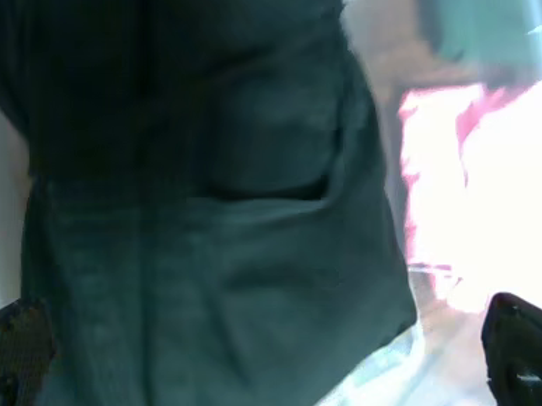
The pink garment located at (497, 226) is positioned to the gripper's right.
From the wrist cam's viewpoint, getting the tool on the black garment located at (146, 24) means going up.
Relative to the jaws, the side-to-side position of the black garment located at (146, 24) is 6.1 centimetres left.
